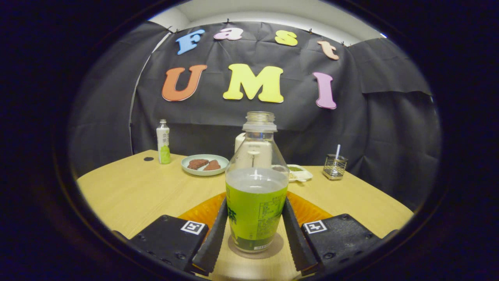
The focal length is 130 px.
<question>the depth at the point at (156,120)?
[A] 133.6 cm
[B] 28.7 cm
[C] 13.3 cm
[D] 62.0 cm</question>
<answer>D</answer>
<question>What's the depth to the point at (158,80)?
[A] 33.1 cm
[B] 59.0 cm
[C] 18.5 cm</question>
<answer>B</answer>
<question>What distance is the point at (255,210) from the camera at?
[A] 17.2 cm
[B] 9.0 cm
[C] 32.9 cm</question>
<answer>B</answer>
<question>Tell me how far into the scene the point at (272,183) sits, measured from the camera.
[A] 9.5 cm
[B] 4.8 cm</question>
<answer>A</answer>
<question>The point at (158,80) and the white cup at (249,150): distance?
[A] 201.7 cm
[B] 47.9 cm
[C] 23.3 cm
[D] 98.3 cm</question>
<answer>D</answer>
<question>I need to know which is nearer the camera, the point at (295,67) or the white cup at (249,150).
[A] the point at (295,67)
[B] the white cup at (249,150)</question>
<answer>B</answer>
